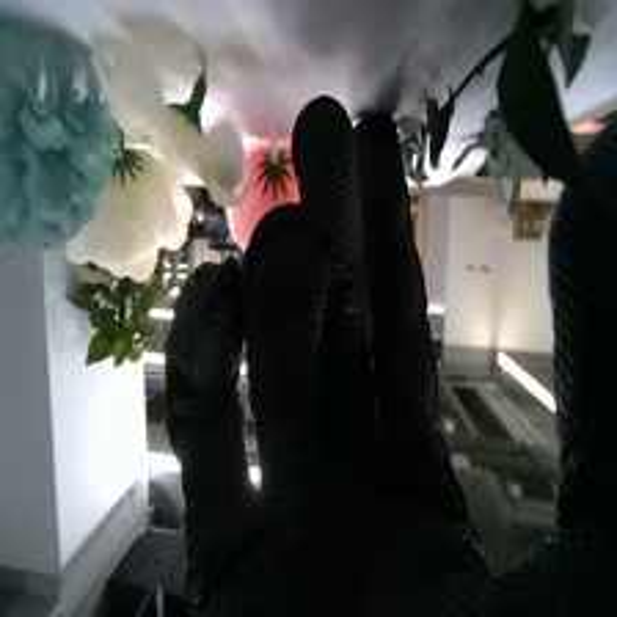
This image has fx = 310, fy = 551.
> Note to self: check how much farther the spot at (114, 199) is from the camera than the spot at (169, 59).
by 0.069 metres
> Are the camera and the spot at (56, 183) less than 0.073 metres apart?
no
> Is the spot at (491, 549) further away from the camera than the large pale blue flower located at (48, 139)?
yes
> What's the distance from my viewpoint to the spot at (161, 86)?
Close to 0.092 metres.
> In three-dimensional space, how far apart are the large pale blue flower located at (48, 139) and the spot at (169, 59)?
roughly 0.039 metres
> How far does the camera sit from the spot at (42, 92)?
About 0.090 metres.
> Tell me the distance from the camera to the spot at (97, 122).
About 0.099 metres from the camera.
> Can you estimate how far the spot at (114, 199) is from the spot at (97, 122)?
Approximately 0.070 metres.
